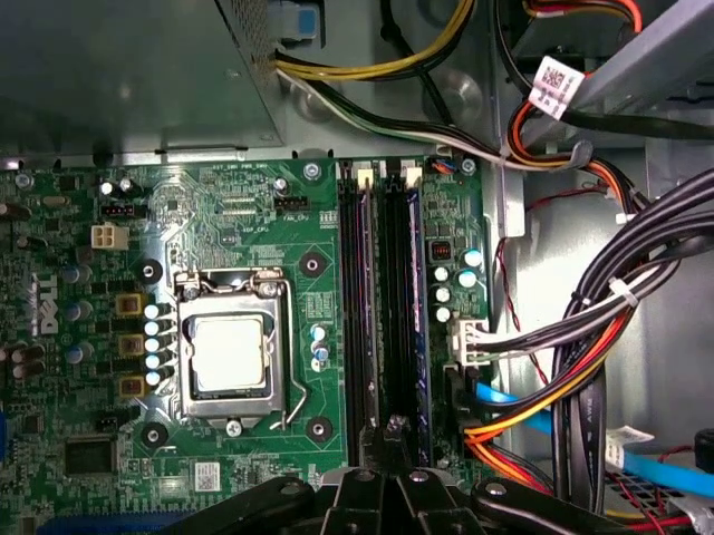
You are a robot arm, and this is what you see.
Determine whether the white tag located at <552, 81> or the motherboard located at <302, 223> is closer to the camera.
The white tag.
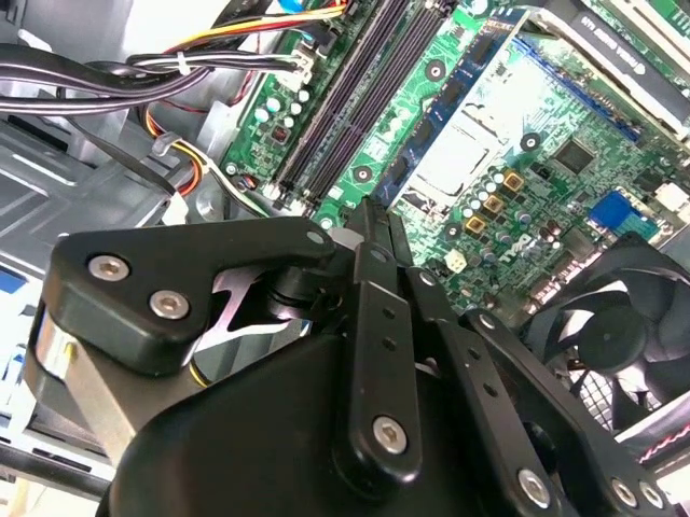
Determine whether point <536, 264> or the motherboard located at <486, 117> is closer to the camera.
The motherboard located at <486, 117>.
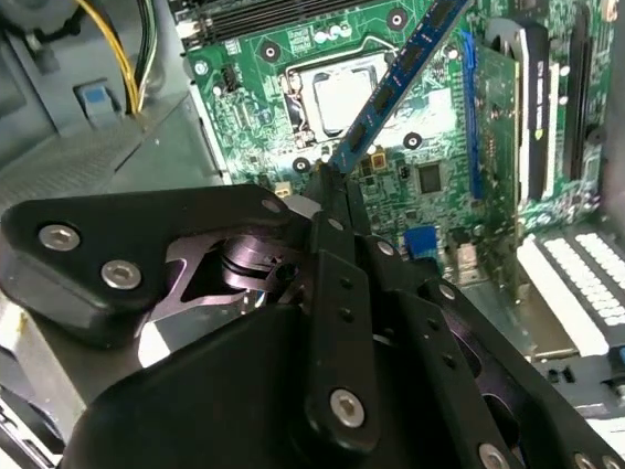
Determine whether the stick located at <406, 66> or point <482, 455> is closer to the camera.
Point <482, 455>.
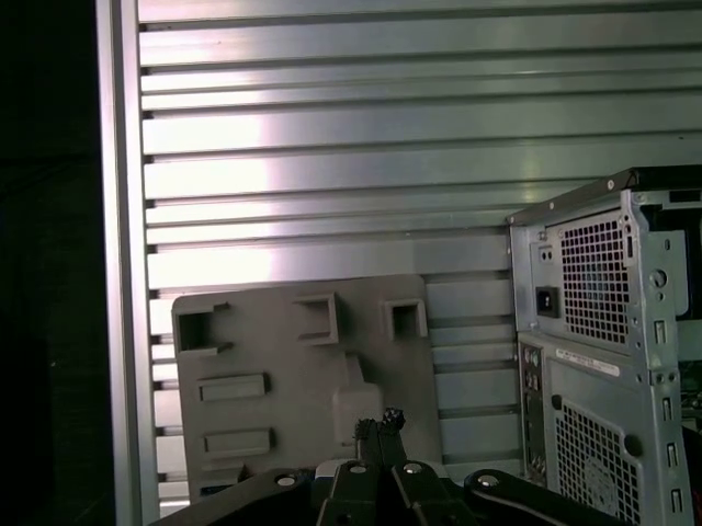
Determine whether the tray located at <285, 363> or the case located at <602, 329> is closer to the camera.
The case.
